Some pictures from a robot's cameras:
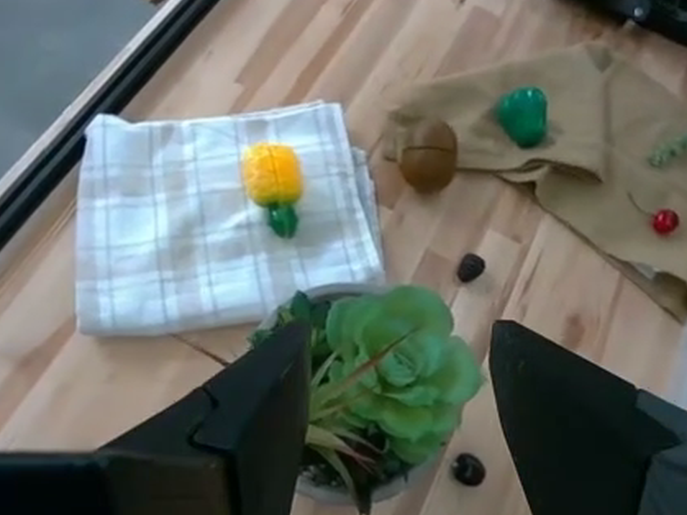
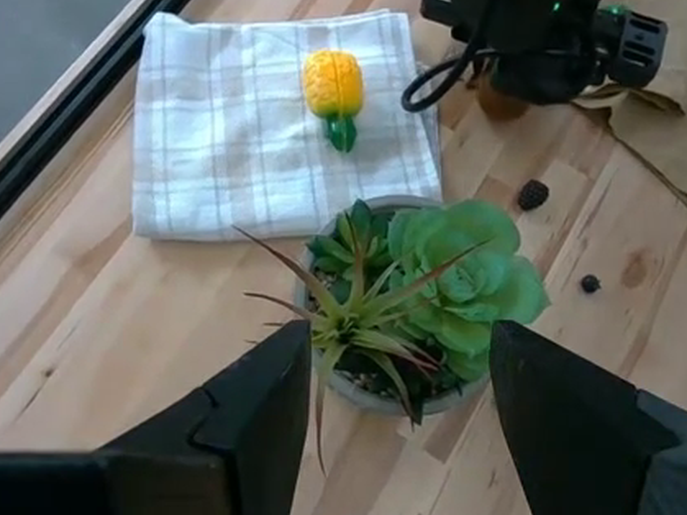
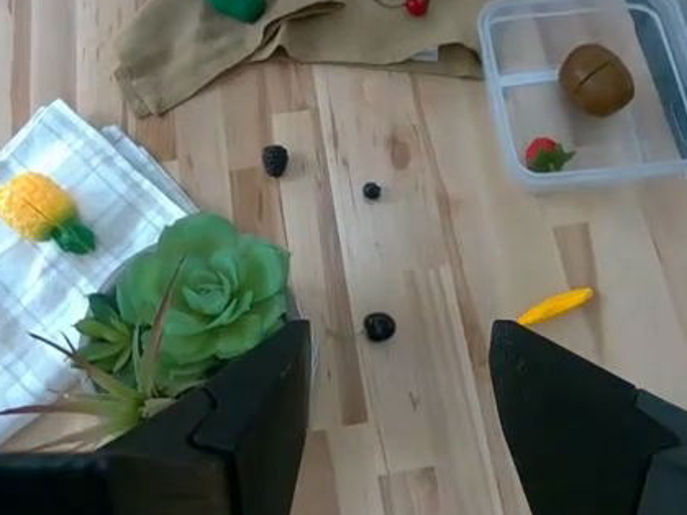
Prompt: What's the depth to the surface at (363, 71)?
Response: It's roughly 500 millimetres from the lens.

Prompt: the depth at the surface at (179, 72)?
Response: 499 millimetres, roughly.

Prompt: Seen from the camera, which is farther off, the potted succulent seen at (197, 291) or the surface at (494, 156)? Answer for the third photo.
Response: The surface at (494, 156) is the more distant one.

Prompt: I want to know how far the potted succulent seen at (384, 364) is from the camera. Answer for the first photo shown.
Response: About 295 millimetres from the camera.

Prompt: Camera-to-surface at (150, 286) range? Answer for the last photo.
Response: Estimated at 291 millimetres.

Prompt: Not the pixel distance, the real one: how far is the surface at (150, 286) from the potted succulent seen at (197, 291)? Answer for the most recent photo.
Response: Just about 25 millimetres.

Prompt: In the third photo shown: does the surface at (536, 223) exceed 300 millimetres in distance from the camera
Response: yes

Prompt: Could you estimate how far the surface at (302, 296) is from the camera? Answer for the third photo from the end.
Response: I'd estimate 328 millimetres.

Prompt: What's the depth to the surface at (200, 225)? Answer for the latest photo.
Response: Around 304 millimetres.

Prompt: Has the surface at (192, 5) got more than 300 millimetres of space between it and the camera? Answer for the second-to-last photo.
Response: yes

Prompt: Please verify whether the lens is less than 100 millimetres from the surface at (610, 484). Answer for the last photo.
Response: yes

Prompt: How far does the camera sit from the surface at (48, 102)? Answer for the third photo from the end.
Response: Close to 1502 millimetres.

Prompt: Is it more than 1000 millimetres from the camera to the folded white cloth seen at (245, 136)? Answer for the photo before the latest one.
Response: no

